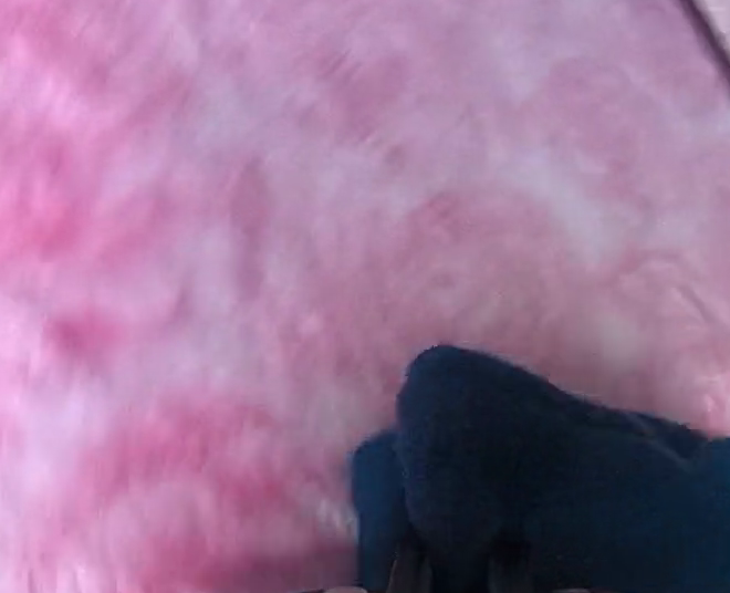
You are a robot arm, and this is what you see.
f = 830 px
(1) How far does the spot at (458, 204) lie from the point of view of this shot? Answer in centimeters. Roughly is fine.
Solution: 27 cm
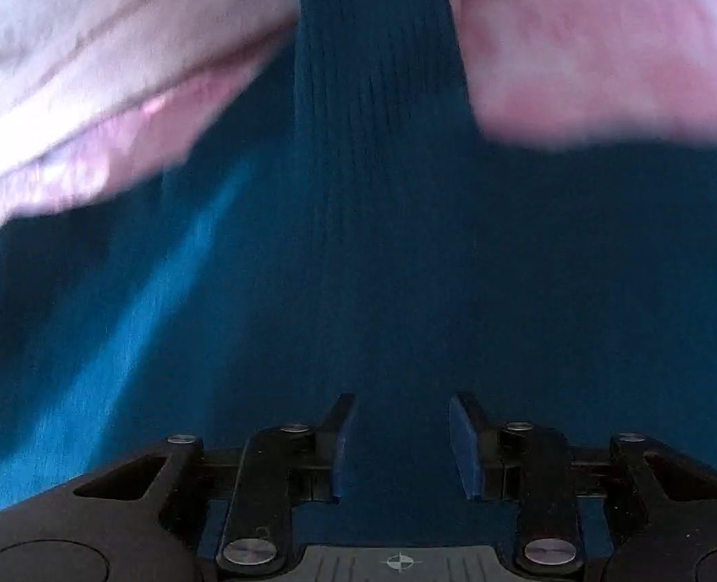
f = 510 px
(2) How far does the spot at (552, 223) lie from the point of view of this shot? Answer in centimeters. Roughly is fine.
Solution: 19 cm
